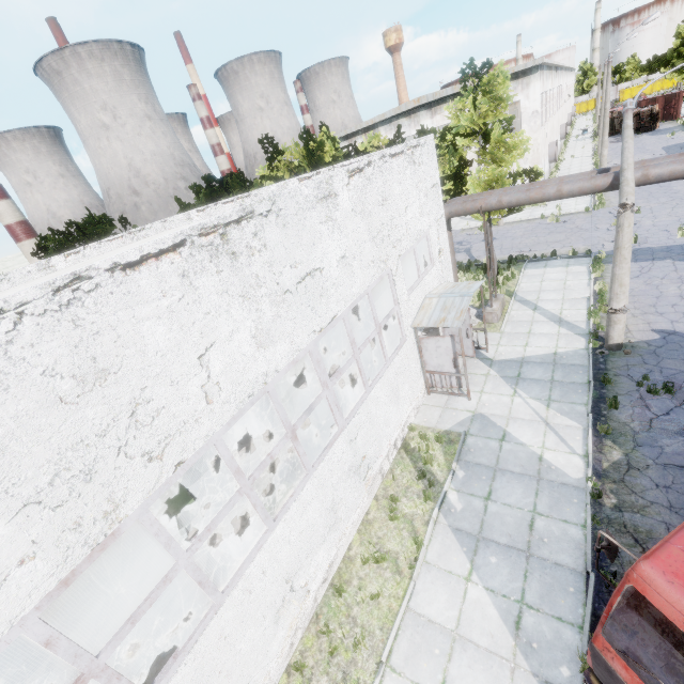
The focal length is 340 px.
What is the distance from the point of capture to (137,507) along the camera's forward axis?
435 cm

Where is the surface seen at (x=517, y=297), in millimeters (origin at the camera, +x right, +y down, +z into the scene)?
(8586, -2166, 16703)

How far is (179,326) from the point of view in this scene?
4703 mm

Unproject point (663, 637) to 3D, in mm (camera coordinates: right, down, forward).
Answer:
(4094, 3767, 4359)

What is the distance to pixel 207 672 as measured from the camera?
5309mm

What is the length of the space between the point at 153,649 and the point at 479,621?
7121 mm

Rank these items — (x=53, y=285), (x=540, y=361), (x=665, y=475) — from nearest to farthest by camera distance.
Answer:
1. (x=53, y=285)
2. (x=665, y=475)
3. (x=540, y=361)

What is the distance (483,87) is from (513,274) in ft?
29.0

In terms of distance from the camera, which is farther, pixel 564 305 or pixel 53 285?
pixel 564 305

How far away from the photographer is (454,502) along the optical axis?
870 cm

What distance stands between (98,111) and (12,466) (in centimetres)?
10698

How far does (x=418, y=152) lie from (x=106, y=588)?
1571cm

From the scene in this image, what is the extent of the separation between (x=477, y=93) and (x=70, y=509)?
19.5 metres

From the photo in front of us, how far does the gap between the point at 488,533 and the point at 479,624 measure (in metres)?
1.82

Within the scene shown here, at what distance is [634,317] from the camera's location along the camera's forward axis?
42.4 ft

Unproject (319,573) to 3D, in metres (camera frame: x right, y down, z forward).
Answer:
(-0.51, 5.12, 7.56)

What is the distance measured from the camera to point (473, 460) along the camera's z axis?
961 centimetres

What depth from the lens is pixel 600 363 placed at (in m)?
11.4

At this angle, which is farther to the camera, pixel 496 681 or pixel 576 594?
pixel 576 594

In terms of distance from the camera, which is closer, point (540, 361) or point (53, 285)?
point (53, 285)

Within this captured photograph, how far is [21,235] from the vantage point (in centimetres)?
6731

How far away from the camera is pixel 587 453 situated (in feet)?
29.0

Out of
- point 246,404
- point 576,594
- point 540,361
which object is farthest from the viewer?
point 540,361
